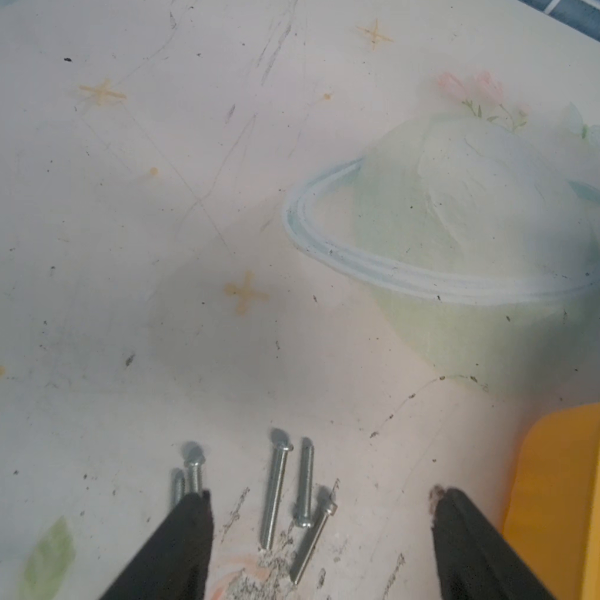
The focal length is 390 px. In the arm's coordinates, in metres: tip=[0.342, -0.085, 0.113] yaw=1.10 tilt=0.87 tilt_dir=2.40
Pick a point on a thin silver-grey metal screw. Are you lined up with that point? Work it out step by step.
Thin silver-grey metal screw: at (282, 444)
Spot straight below the gripper: (256, 463)
Offset right in the picture ≈ 0.011 m
Offset up in the picture ≈ 0.008 m
Picture right, in the arm's axes = (cos(yaw), sin(yaw)) = (cos(1.10), sin(1.10)) = (0.454, 0.891)
Picture up, in the arm's axes = (-sin(yaw), cos(yaw)) = (-0.891, 0.454)
Move = offset right · picture right + offset up · picture up = 0.011 · (0.454, 0.891) + 0.008 · (-0.891, 0.454) = (-0.002, 0.013) m
New position = tip + move = (0.342, -0.085) + (-0.002, 0.013) = (0.340, -0.072) m
Length of the move = √((-0.002)² + 0.013²) = 0.013 m
Lined up (within 0.02 m)? 0.013 < 0.02, so yes
